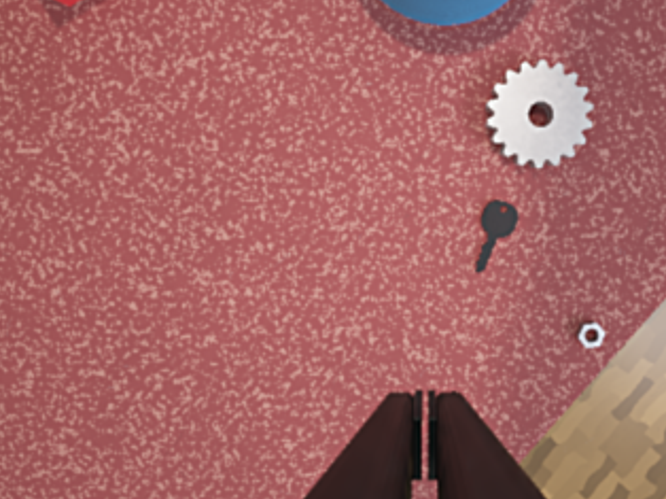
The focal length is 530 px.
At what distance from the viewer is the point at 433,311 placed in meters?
0.293

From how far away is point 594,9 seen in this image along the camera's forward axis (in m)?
0.255

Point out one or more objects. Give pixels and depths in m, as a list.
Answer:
- nut (597, 336): 0.276 m
- key (495, 228): 0.277 m
- gear (556, 109): 0.253 m

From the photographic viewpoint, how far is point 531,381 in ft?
0.951

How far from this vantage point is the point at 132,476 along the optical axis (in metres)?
0.334

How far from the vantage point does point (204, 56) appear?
0.293m

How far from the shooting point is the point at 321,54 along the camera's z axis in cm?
28.3

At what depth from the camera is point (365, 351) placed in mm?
302
